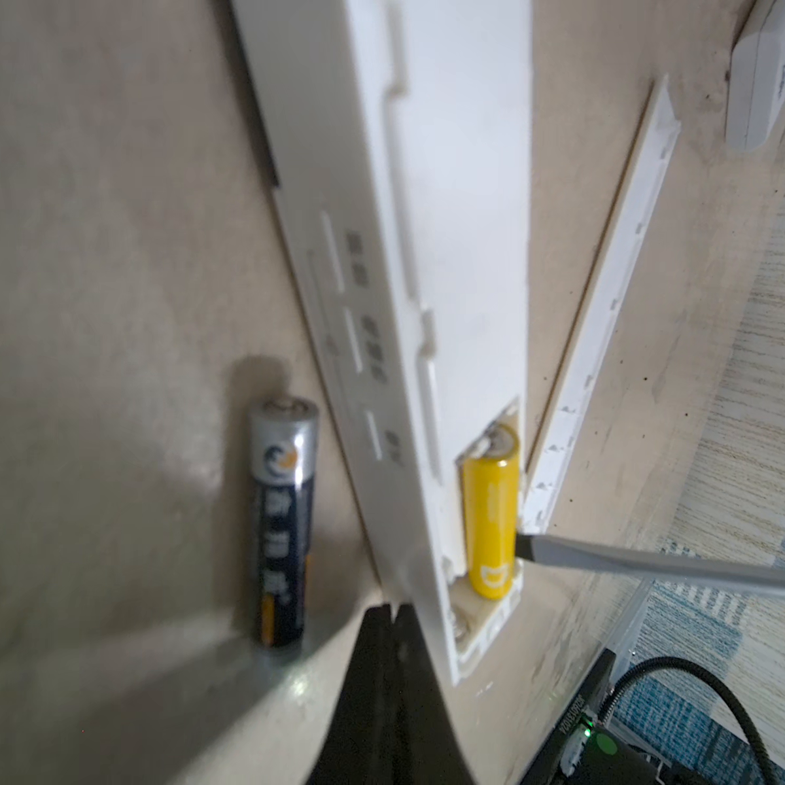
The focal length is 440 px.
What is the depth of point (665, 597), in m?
0.594
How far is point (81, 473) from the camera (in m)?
0.052
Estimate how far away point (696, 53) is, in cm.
15.9
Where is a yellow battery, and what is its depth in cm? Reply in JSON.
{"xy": [490, 470], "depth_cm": 8.0}
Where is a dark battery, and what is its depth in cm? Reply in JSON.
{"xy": [280, 418], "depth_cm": 6.2}
